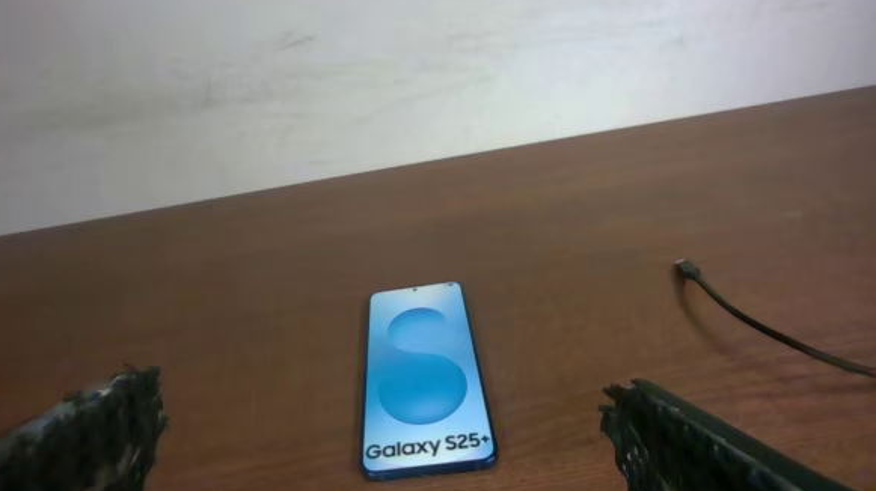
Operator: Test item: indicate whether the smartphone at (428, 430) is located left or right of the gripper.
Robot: right
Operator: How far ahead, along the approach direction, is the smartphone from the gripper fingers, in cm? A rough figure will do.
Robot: 13
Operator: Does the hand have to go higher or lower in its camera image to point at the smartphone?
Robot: down
